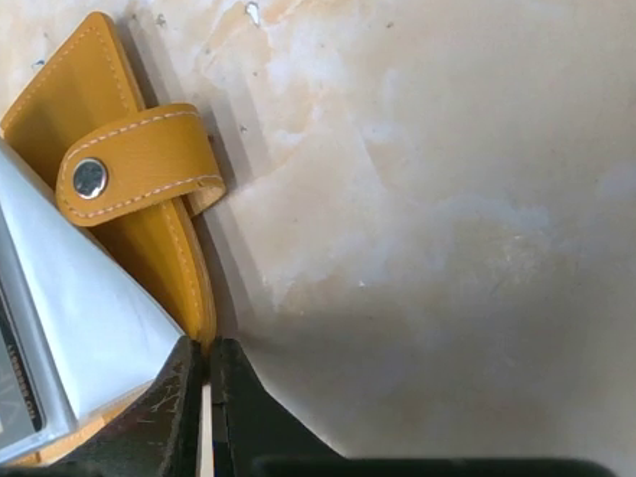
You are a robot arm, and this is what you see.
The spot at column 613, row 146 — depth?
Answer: From the viewpoint of this photo, the spot at column 613, row 146 is 11.5 centimeters away.
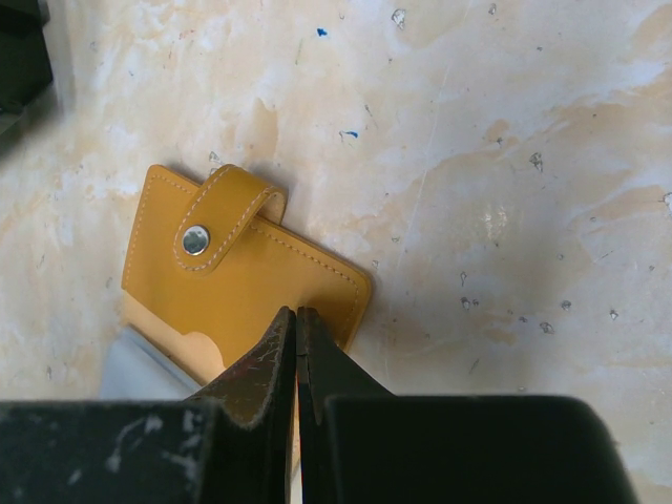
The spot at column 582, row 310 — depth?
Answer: From the viewpoint of this photo, the spot at column 582, row 310 is 11.5 centimeters away.
